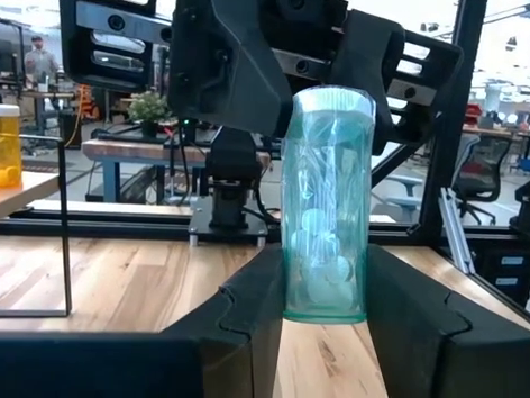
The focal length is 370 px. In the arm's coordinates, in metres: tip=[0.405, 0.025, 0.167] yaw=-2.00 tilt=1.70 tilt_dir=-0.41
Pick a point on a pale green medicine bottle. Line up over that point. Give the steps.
Pale green medicine bottle: at (326, 207)
Where the gripper would land: (328, 262)
Offset right in the picture ≈ -0.003 m
Offset up in the picture ≈ -0.006 m (measured in the arm's xy plane; from this camera angle, the point appears above the landing spot)
Picture right, in the arm's axes = (cos(yaw), sin(yaw)) = (cos(-2.00), sin(-2.00)) = (-0.416, -0.909)
Picture up, in the arm's axes = (-sin(yaw), cos(yaw)) = (0.909, -0.416)
Move = offset right × picture right + offset up × picture up = -0.003 × (-0.416, -0.909) + (-0.006) × (0.909, -0.416) = (-0.004, 0.005) m
Goal = tip + move = (0.405, 0.025) + (-0.004, 0.005) = (0.401, 0.030) m
Length of the move = √((-0.004)² + 0.005²) = 0.006 m
Lined up before moving (within 0.02 m)? 0.006 < 0.02, so yes
